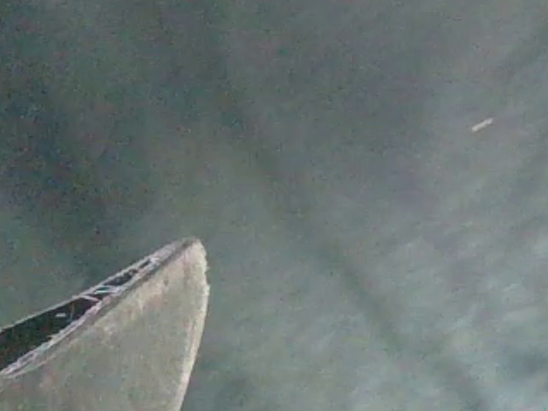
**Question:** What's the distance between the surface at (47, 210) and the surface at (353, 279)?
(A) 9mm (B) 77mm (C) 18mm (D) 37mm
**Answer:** B

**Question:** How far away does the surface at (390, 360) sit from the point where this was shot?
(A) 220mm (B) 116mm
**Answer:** A

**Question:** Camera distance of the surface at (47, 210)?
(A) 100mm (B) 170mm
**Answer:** B

